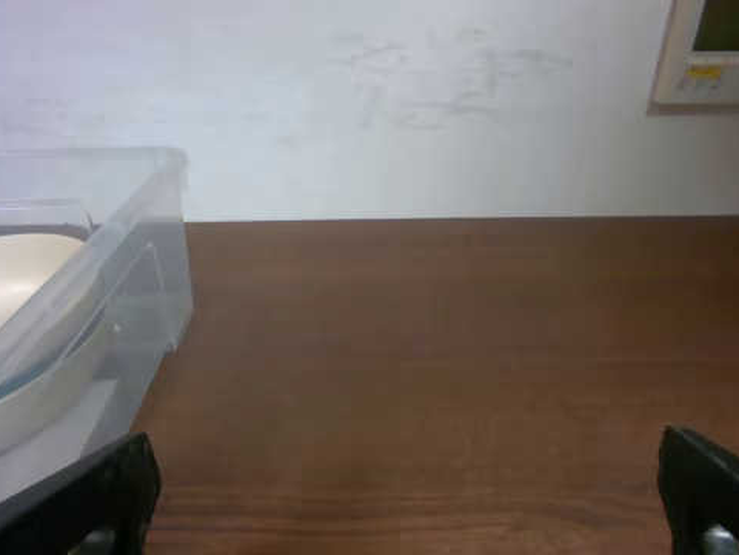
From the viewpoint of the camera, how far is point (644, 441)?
30.8 centimetres

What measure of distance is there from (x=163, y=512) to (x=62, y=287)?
0.449ft

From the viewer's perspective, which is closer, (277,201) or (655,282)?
(655,282)

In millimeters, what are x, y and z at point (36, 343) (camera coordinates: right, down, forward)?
(-131, 26, 203)

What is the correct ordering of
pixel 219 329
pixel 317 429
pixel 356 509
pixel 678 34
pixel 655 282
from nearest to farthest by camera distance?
pixel 356 509, pixel 317 429, pixel 219 329, pixel 655 282, pixel 678 34

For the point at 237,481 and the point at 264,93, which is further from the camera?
the point at 264,93

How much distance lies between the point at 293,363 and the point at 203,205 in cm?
31.3

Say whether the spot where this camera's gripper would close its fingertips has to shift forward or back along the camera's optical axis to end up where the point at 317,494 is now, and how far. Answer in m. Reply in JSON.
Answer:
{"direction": "forward", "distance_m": 0.190}

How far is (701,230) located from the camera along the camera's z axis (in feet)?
1.92

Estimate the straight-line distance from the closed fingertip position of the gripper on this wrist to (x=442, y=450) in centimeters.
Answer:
22.9

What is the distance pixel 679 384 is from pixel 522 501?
168 mm

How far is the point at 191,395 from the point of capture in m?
0.36

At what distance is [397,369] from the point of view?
37.7 cm

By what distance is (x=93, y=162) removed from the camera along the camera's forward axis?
1.328 ft

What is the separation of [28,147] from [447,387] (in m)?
0.55

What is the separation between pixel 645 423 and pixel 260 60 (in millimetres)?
494

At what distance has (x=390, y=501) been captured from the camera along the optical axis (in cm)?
27.9

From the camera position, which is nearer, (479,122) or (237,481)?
(237,481)

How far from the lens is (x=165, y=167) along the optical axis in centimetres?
36.2

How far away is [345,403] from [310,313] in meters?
0.12

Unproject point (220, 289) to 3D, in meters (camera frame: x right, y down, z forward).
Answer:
(-0.141, 0.011, 0.486)

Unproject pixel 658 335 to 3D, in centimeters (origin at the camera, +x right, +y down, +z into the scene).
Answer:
(24.3, 4.9, 40.5)

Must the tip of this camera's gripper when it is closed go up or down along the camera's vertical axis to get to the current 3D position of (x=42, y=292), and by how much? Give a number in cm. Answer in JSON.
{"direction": "up", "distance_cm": 2.8}

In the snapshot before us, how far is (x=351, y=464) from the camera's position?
30.2 centimetres

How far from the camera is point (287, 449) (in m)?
0.31

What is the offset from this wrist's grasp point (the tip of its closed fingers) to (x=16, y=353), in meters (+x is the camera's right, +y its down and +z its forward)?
(-0.135, -0.006, 0.095)

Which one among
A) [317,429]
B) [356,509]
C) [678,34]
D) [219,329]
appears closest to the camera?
[356,509]
